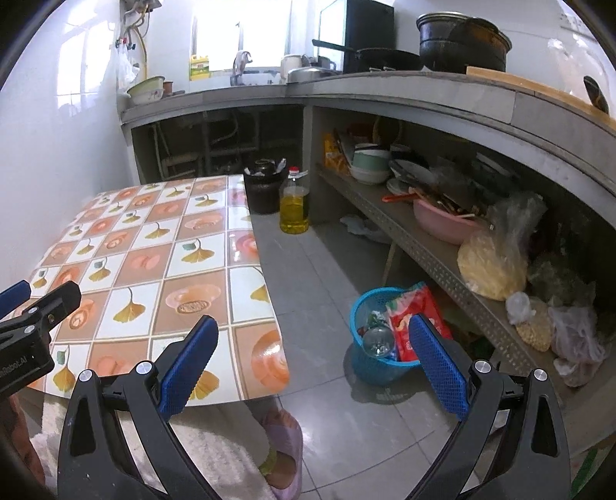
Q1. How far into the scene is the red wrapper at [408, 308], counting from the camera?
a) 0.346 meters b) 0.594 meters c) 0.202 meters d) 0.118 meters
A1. b

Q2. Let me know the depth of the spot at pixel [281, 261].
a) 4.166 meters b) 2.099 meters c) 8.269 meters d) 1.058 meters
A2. d

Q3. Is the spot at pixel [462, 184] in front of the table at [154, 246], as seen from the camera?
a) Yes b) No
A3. b

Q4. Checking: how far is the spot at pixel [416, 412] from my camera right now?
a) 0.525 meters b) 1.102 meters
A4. a

